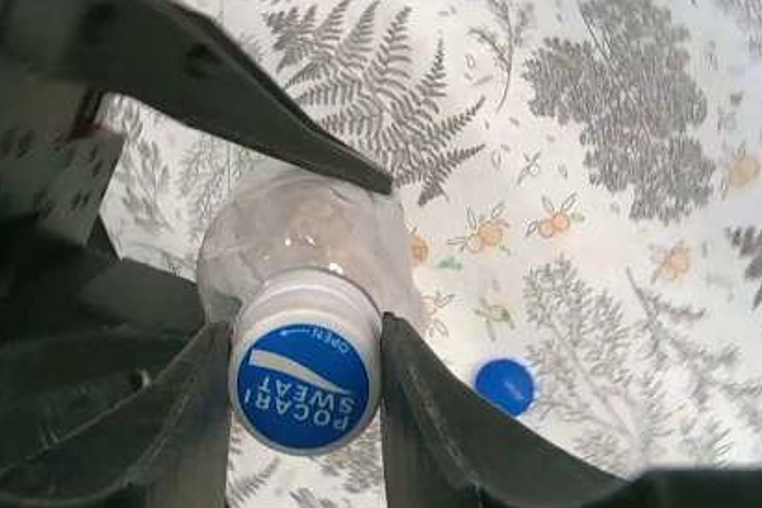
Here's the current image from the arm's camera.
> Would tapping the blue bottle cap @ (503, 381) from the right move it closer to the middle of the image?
yes
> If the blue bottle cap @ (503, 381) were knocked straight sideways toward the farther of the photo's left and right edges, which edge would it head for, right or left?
left
